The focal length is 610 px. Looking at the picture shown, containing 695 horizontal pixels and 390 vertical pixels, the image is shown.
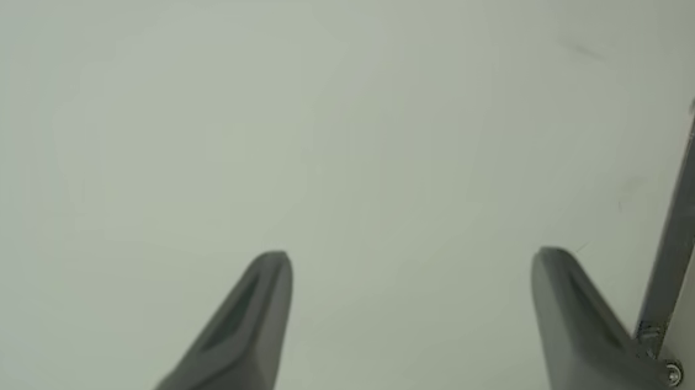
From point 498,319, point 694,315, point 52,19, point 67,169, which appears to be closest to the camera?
point 52,19

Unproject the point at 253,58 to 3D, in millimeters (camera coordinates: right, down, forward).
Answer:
(-83, -122, 562)

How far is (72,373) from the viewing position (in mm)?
733

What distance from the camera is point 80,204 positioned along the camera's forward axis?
0.614 m

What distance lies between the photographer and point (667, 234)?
0.732 meters

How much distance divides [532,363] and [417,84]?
19.02 inches

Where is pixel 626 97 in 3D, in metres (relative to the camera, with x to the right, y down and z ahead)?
(0.301, -0.105, 0.649)

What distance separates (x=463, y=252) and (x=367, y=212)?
139 millimetres

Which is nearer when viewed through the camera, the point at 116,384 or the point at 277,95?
the point at 277,95

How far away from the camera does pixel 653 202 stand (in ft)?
2.414

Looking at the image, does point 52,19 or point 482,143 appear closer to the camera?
point 52,19

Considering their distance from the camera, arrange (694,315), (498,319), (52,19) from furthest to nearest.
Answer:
(498,319), (694,315), (52,19)

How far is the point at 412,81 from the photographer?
23.58 inches

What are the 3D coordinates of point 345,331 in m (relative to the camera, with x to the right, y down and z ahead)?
(-0.001, 0.175, 0.771)

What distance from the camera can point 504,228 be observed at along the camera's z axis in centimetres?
72.0

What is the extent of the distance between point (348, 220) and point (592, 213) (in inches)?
11.90

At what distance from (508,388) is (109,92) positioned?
0.677 m

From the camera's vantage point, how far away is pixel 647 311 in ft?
2.571

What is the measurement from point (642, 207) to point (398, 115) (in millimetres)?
350

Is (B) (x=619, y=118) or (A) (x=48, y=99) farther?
(B) (x=619, y=118)

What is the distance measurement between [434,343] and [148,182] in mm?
426

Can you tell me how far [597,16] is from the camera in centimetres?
59.5

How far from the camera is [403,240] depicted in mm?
706
